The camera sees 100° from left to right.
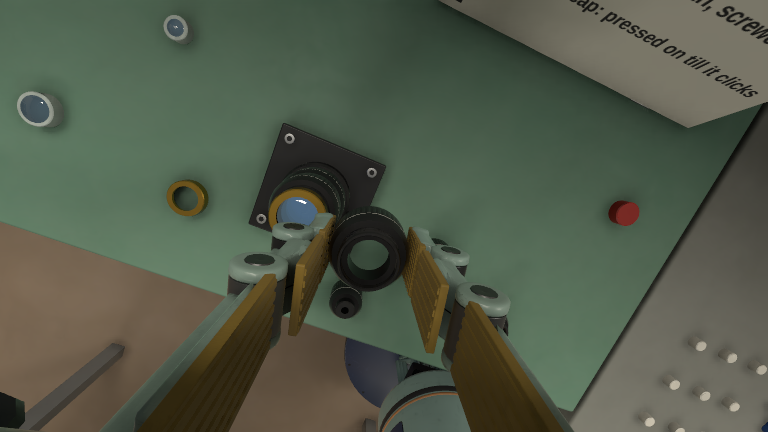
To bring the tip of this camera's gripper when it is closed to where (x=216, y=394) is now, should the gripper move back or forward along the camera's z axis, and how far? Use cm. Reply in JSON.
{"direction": "back", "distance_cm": 12.3}

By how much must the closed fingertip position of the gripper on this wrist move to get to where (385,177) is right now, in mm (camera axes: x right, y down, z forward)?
(11, -65, 147)

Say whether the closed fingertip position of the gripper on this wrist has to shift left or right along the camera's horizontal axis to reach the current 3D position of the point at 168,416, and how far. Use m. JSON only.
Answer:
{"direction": "left", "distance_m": 0.028}

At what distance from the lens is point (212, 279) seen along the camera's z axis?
358mm

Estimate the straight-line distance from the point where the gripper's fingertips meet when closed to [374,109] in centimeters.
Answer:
18.6

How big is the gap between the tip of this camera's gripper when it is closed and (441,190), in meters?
0.177

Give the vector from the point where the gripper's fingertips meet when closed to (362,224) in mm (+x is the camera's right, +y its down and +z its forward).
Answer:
(-4, -19, -6)

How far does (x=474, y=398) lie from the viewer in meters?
0.103

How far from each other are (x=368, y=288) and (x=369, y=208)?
5.2 centimetres

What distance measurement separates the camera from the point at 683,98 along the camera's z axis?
1.038 feet

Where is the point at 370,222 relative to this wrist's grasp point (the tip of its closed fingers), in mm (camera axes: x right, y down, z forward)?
(1, -20, -6)

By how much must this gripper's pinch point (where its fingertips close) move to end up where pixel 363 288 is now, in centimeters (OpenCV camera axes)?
(-0.3, 1.8, -0.8)

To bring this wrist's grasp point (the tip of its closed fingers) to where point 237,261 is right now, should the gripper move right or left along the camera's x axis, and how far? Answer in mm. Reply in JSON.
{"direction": "left", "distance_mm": 44}

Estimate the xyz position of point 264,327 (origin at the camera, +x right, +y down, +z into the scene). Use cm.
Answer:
(-4.0, 3.7, 10.8)

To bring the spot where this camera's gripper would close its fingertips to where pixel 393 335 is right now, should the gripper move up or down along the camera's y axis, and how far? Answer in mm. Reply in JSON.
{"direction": "down", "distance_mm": 118}

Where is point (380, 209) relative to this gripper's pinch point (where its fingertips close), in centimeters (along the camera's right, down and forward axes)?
(0.7, -2.8, 1.8)

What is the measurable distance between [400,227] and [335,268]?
0.155ft

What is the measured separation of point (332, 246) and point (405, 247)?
44mm

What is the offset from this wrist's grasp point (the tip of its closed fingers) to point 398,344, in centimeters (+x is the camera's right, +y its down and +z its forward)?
(2.6, 13.0, 19.2)

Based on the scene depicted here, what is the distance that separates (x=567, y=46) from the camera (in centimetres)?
30.7
